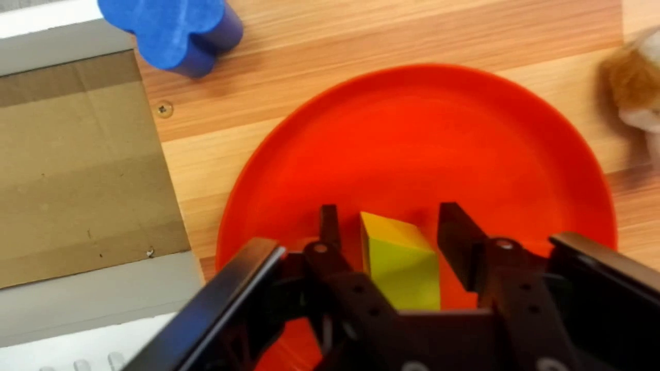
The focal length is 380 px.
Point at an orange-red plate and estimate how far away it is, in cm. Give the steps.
Pixel: (412, 128)
Opposite edges: (239, 177), (590, 151)
Span in pixels = sqrt((590 - 239)^2 + (177 - 151)^2) = 352 px
True span: about 15.3 cm
Distance from the camera = focal length * true span / span in pixels = 380 * 15.3 / 352 = 16.5 cm
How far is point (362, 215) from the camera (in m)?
0.182
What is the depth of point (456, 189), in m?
0.185
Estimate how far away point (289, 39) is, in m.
0.171
